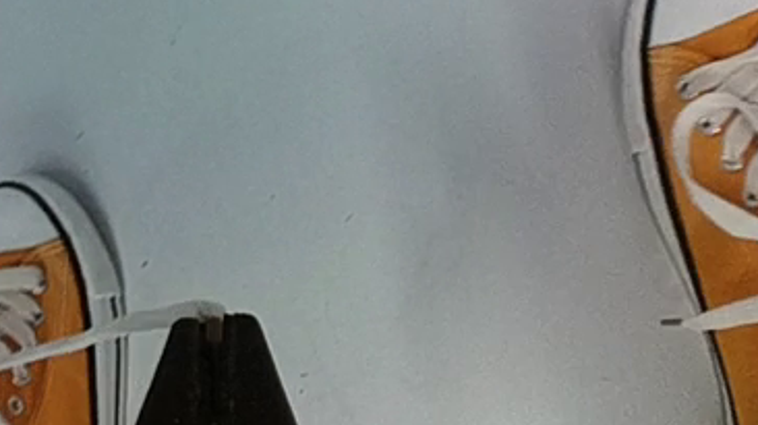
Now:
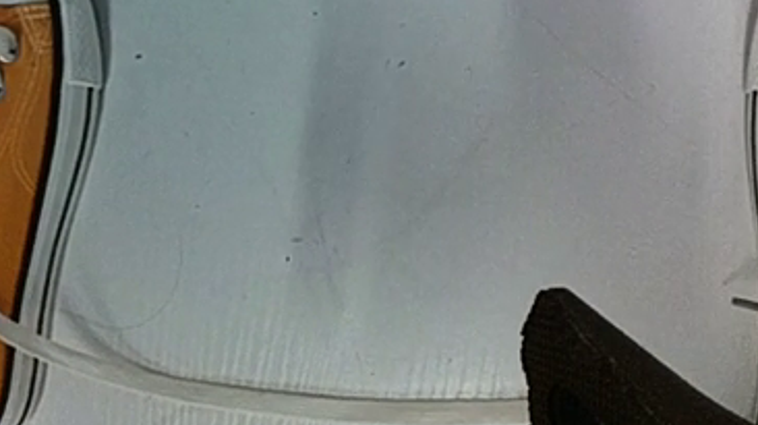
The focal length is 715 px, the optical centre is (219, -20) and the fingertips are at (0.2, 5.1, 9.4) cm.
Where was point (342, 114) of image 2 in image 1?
[314, 268]
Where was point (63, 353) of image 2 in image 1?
out of view
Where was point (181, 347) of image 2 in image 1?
out of view
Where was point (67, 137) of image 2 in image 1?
[103, 338]
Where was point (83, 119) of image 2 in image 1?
[112, 321]
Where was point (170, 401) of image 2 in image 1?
out of view
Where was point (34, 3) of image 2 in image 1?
[49, 241]
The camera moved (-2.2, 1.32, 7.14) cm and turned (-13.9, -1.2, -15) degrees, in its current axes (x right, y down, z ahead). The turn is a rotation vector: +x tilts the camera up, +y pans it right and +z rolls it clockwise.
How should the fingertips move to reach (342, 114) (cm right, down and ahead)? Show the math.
Match in image 1: (314, 268)
Lens distortion: large, but it has little effect on this depth
With the camera's turn undone = (314, 268) rotated by (13.9, 1.2, 15) degrees = (271, 98)
Parallax in x = 271 − 342 = -71 px
Pixels from centre = 271 − 219 = 52 px
Depth = (focal length × move right − pixels from centre × move ahead) / parallax = (715 × (-2.2) − 52 × 7.14) / (-71) = (-1573 − 371.28) / (-71) = -1944.28 / (-71) = 27.4 cm
Right of the camera = (x − centre x) × depth / focal length = (342 − 219) × 27.4 / 715 = 4.7 cm
Down from the camera = (y − centre y) × depth / focal length = (114 − (-20)) × 27.4 / 715 = 5.1 cm
From the fingertips = (right, down, depth) − fingertips = (4.7, 5.1, 27.4) − (0.2, 5.1, 9.4) = (4.5, 0.0, 18.0) cm
Between the fingers? no
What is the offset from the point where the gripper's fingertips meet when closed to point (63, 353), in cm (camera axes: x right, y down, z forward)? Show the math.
Match in image 1: out of view, so can't triangulate
Depth by eye ≈ 26.9 cm
Right of the camera ≈ -6.6 cm
Down from the camera ≈ 15.7 cm
From the fingertips = (right, down, depth) − fingertips = (-6.6, 15.7, 26.9) − (0.2, 5.1, 9.4) = (-6.8, 10.6, 17.5) cm
Between the fingers? no
